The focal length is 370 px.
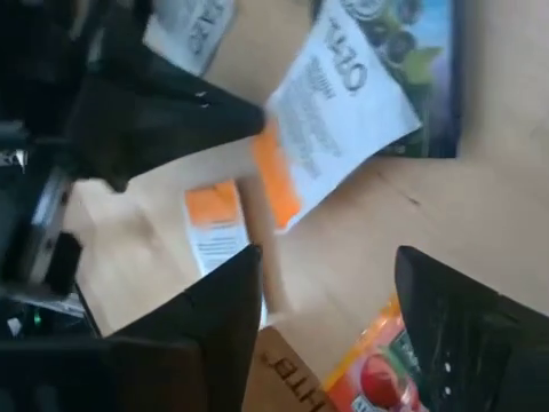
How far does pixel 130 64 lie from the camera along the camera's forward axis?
16.3cm

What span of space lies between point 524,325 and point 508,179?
6.4 cm

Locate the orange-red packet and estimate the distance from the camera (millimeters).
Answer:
(374, 366), 155 millimeters

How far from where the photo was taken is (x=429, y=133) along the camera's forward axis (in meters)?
0.12

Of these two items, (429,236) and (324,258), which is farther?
(324,258)

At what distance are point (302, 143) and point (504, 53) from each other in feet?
0.26

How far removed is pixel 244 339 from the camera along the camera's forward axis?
0.08 meters

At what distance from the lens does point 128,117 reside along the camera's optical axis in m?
0.16

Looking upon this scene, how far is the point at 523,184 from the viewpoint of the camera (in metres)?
0.10

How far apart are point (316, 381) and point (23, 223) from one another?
0.15 meters

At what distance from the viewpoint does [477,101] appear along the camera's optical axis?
0.362 feet

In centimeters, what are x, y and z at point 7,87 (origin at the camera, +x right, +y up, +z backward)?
(-10.2, 4.5, -14.7)

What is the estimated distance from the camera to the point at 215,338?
62mm

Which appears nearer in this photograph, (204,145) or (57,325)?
(204,145)

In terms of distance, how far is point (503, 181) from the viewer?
10.9 centimetres

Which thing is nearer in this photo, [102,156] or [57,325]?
[102,156]

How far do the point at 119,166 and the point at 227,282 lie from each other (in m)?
0.11

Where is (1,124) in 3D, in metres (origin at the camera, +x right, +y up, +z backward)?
(-0.106, 0.032, -0.150)
